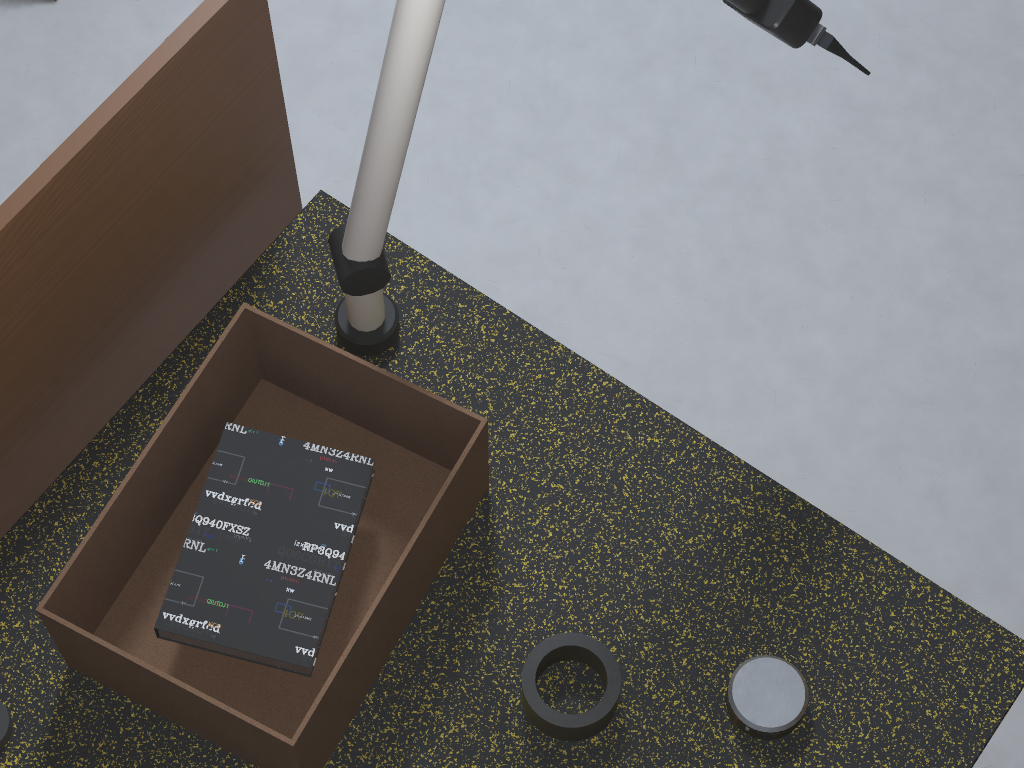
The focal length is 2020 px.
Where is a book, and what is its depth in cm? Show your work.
Location: (266, 549)
Edges: (231, 656), (298, 440)
Size in pixels = √((298 - 231)² + (656 - 440)²) = 226 px
Actual size ≈ 24.7 cm
Depth = focal length · actual size / size in pixels = 2020 · 24.7 / 226 = 220.8 cm
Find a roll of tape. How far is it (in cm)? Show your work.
Location: (573, 652)
Edges: (571, 633), (571, 740)
Size in pixels = 740 - 633 = 107 px
Actual size ≈ 11.2 cm
Depth = focal length · actual size / size in pixels = 2020 · 11.2 / 107 = 211.4 cm
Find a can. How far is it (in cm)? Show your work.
Location: (766, 697)
Edges: (753, 737), (779, 658)
Size in pixels = √((779 - 753)² + (737 - 658)²) = 83 px
Actual size ≈ 8.8 cm
Depth = focal length · actual size / size in pixels = 2020 · 8.8 / 83 = 214.2 cm
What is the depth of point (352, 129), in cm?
326.5
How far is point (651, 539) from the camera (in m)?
2.247
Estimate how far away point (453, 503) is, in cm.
214.9
